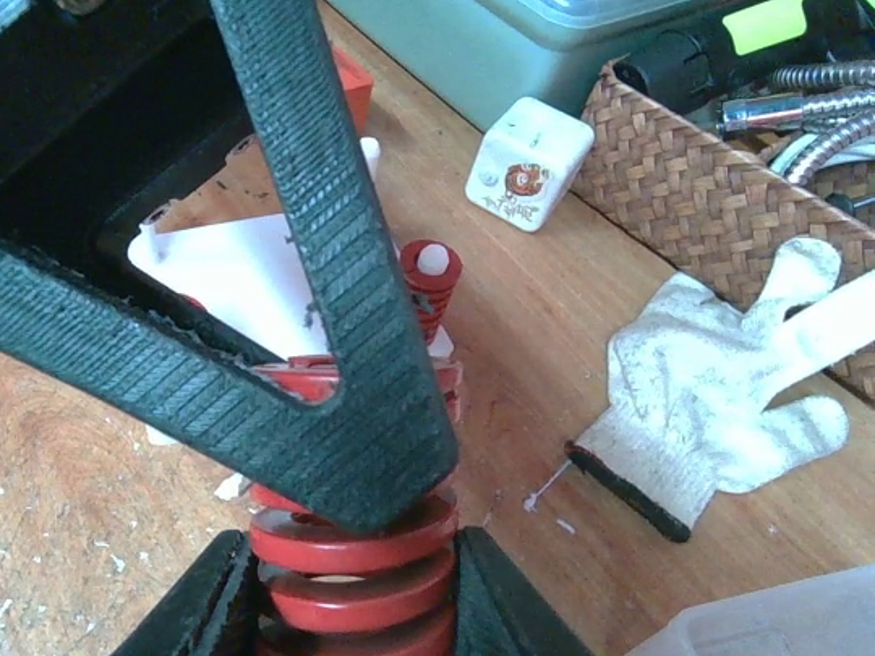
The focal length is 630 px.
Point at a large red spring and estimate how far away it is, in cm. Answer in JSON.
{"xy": [354, 596], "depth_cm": 7.7}
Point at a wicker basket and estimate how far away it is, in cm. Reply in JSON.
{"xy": [746, 200], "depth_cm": 35.7}
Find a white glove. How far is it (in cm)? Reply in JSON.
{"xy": [721, 386], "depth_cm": 33.8}
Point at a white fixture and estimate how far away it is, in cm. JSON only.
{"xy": [243, 279], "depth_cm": 34.2}
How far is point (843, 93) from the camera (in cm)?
35.1
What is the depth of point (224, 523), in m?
0.276
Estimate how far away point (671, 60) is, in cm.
37.0
